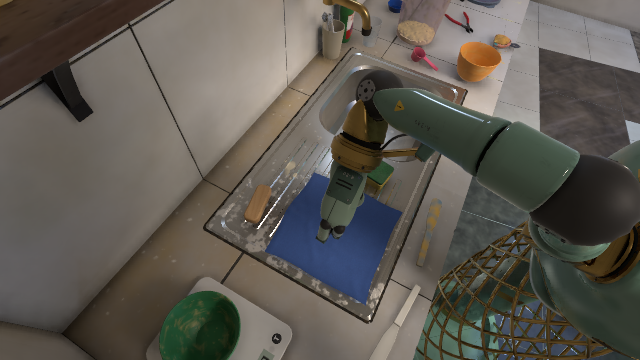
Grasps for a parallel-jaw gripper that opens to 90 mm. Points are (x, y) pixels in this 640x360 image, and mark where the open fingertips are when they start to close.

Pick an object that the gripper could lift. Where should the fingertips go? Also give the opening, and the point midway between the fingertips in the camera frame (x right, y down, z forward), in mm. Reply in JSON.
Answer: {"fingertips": [[246, 202], [273, 209]], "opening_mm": 68, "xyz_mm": [-141, 61, 741]}

